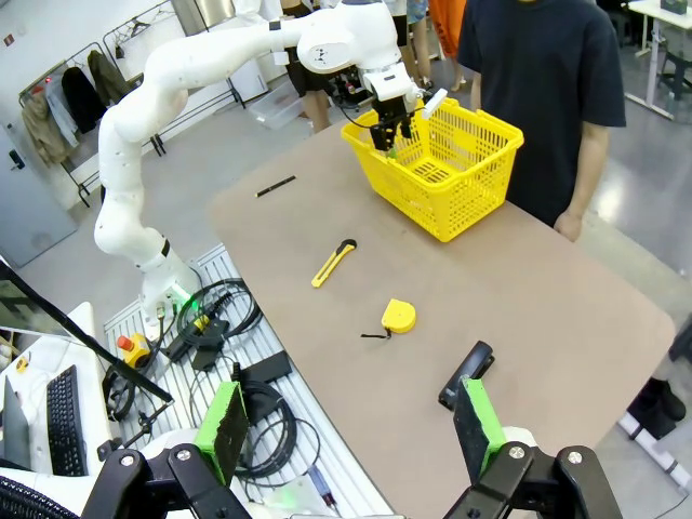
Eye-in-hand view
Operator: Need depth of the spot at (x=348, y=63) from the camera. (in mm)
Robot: Roughly 627 mm.
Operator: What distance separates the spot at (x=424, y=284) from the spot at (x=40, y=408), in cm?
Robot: I'd say 119.7 cm.
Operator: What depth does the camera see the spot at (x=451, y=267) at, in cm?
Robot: Depth: 77.7 cm.
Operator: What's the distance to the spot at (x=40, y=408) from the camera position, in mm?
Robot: The spot at (x=40, y=408) sits about 906 mm away.
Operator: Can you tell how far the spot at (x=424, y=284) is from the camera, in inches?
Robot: The depth is 30.3 in.
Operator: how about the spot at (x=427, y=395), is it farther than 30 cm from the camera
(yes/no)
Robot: Yes.
